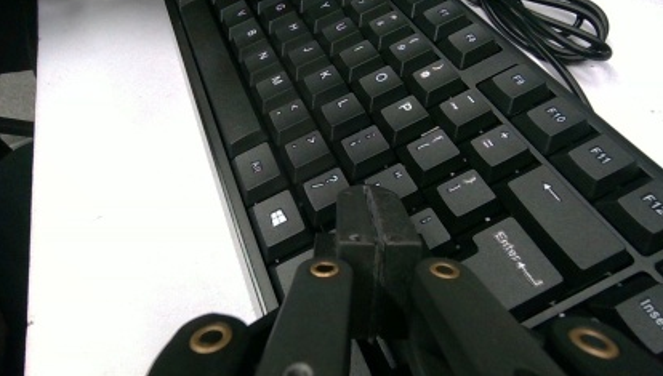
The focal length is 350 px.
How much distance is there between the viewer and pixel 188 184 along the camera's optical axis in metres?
0.15

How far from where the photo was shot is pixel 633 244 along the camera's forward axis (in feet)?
0.32

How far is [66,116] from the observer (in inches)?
7.56

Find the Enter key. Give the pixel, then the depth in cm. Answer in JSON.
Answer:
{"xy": [513, 261], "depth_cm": 9.8}

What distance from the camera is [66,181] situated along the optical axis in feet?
0.55

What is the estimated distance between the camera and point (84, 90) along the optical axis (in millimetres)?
200

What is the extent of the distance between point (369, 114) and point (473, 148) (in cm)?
4.2

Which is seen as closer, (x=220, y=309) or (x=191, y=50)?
(x=220, y=309)

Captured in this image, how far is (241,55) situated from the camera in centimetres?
16.4

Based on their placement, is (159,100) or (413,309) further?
(159,100)

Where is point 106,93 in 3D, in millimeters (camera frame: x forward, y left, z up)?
(195, 127, 54)

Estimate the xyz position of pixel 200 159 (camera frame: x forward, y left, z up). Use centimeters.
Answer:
(16.0, 6.0, 1.3)

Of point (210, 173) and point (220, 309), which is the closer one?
point (220, 309)

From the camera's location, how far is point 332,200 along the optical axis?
0.385ft

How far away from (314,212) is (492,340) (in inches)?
2.94

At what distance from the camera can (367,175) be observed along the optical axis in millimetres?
124

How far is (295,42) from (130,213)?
0.351 feet

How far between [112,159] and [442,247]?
15.9cm
